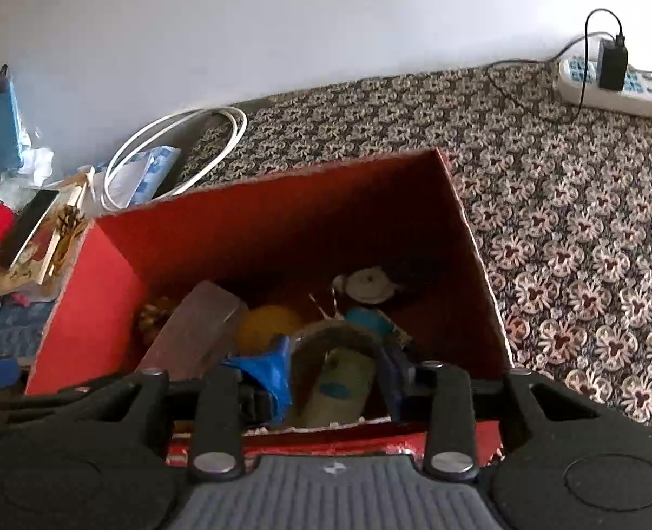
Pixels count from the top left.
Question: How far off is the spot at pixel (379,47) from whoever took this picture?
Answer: 55.4 centimeters

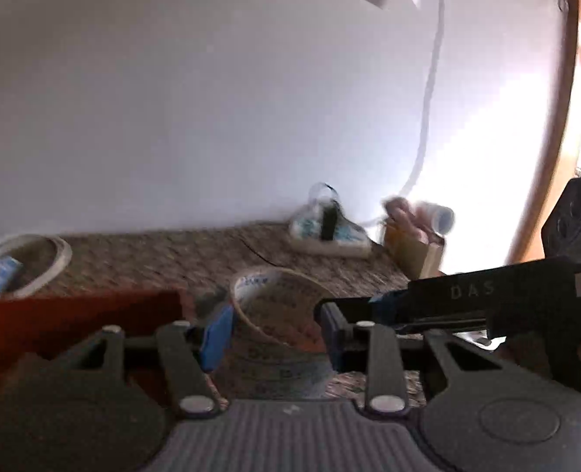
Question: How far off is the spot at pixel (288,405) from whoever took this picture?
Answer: 6.1 centimeters

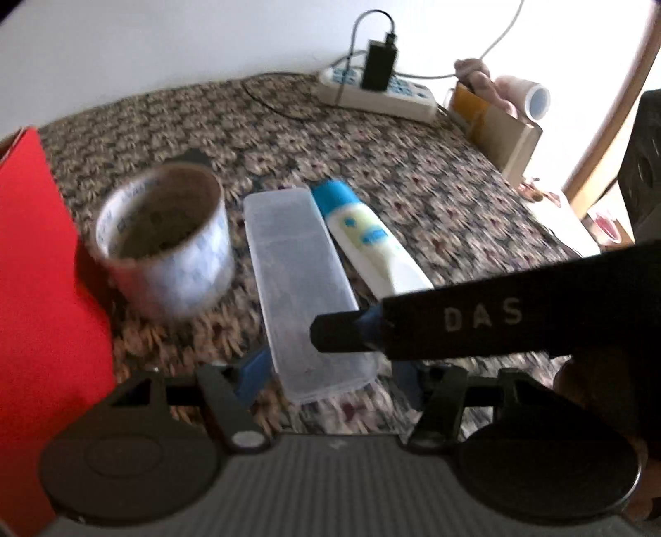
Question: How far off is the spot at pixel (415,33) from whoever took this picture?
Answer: 41.3 centimeters

